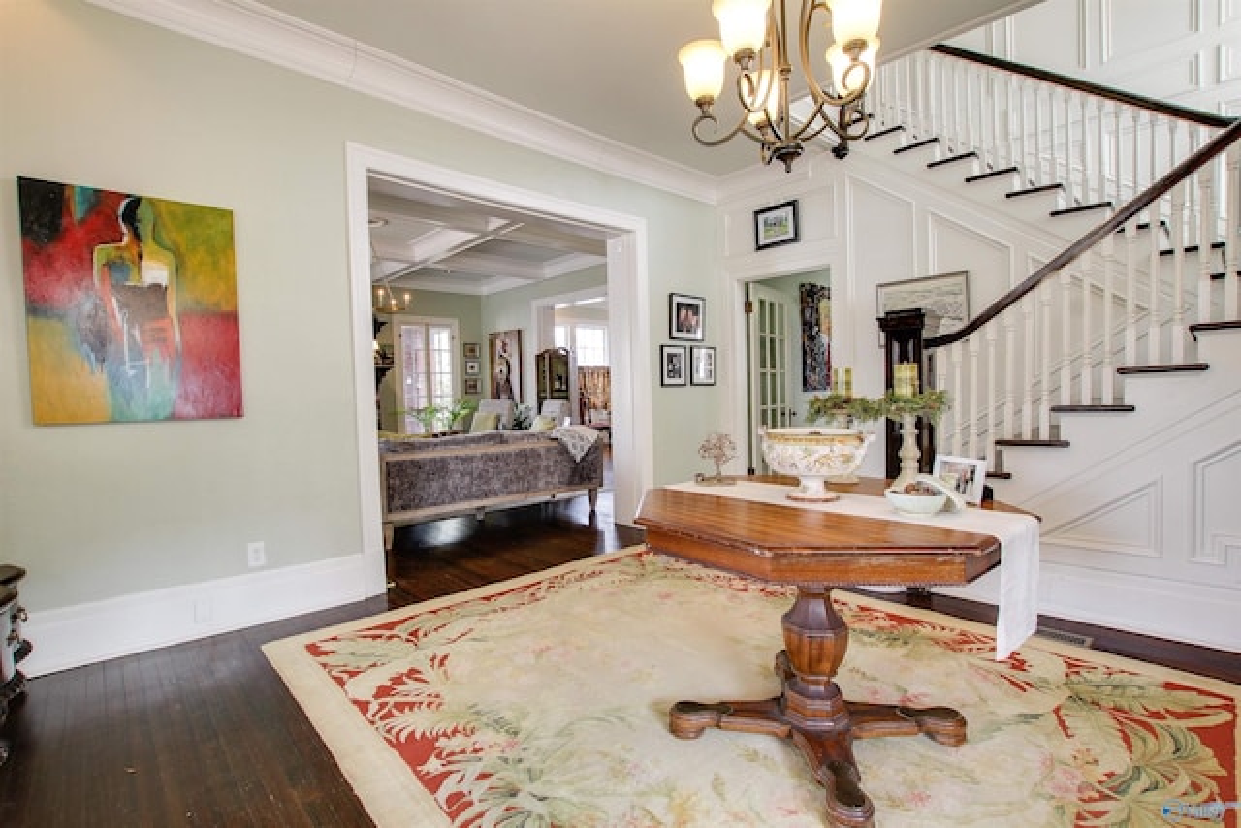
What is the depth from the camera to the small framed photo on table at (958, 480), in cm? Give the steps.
Edge pixels: (932, 473), (985, 481)
Real span across the line of sight ≈ 16.3 cm
Apparent span = √((985 − 932)² + (481 − 473)²) = 54 px
Focal length ≈ 560 px
Depth = focal length × real span / apparent span = 560 × 16.3 / 54 = 169.0 cm
